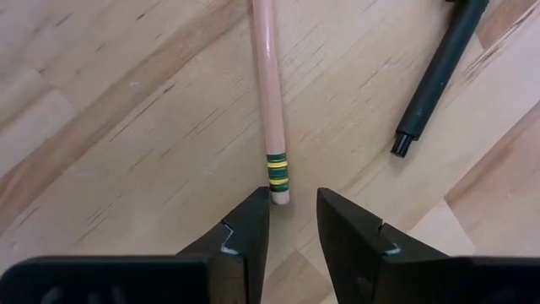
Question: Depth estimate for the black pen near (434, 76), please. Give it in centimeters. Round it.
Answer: Around 9 centimeters.

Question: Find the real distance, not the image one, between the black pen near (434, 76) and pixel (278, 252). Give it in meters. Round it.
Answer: Roughly 0.08 meters in a straight line.

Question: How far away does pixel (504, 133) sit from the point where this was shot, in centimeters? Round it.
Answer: Around 11 centimeters.

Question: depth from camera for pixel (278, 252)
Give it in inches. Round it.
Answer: Roughly 4 inches from the viewpoint.

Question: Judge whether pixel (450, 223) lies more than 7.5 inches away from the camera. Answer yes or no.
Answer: No.

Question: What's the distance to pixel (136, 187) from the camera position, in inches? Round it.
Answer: Pixel (136, 187) sits about 3 inches away.

